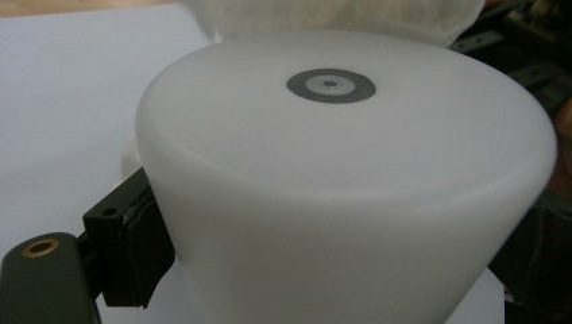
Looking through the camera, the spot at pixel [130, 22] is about 36.1cm away.
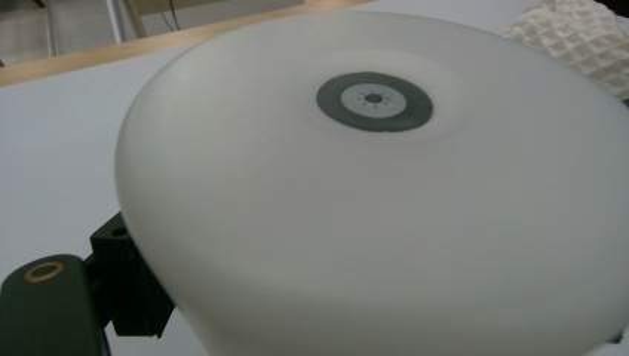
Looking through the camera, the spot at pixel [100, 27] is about 205.6cm away.
